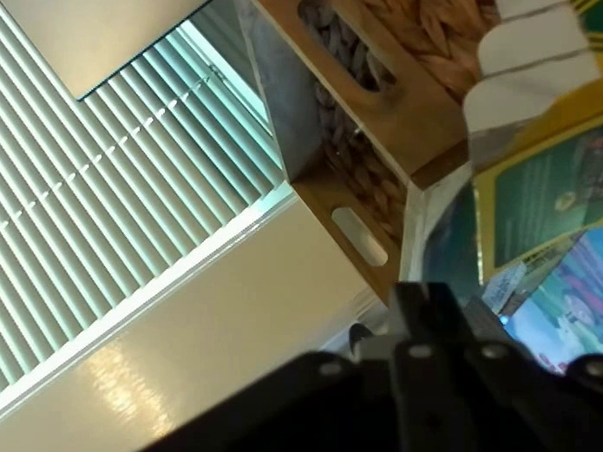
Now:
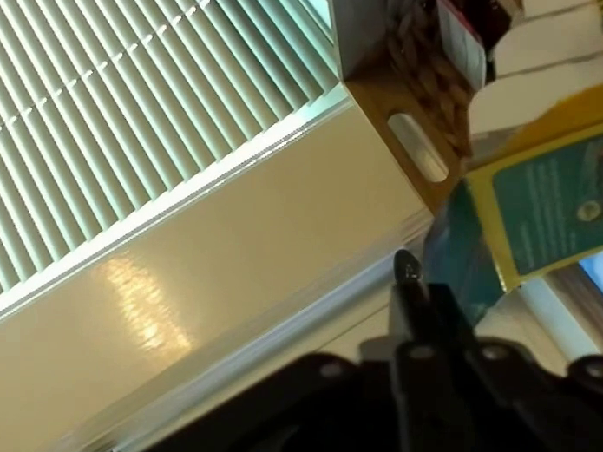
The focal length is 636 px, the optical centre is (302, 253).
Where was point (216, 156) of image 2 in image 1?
[182, 252]
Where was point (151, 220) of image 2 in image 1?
[130, 315]
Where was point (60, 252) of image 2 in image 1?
[45, 353]
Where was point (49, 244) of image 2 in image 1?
[35, 347]
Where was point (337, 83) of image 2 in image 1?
[284, 180]
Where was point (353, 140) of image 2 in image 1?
[303, 229]
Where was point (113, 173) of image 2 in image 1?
[89, 276]
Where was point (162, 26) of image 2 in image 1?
[123, 137]
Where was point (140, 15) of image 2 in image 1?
[101, 128]
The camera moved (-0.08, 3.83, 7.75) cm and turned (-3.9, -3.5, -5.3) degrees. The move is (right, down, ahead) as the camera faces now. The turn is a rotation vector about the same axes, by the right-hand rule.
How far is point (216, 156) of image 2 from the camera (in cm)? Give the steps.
Same point in image 1: (182, 252)
Lens distortion: small
Without the rotation = (182, 252) rotated by (3.9, 3.5, 5.3) degrees = (224, 200)
Disparity in y = 200 - 156 = 44 px
Pixels from centre = 200 - 253 = -53 px
Depth = (focal length * move down - pixels from centre * move ahead) / disparity = (636 * 3.83 - (-53) * 7.75) / 44 = (2435.88 - (-410.75)) / 44 = 2846.63 / 44 = 64.7 cm
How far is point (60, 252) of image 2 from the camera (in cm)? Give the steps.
Same point in image 1: (45, 353)
Lens distortion: small
Without the rotation = (45, 353) rotated by (3.9, 3.5, 5.3) degrees = (85, 286)
Disparity in y = 286 - 252 = 34 px
Pixels from centre = 286 - 253 = 33 px
Depth = (focal length * move down - pixels from centre * move ahead) / disparity = (636 * 3.83 - 33 * 7.75) / 34 = (2435.88 - 255.75) / 34 = 2180.13 / 34 = 64.1 cm
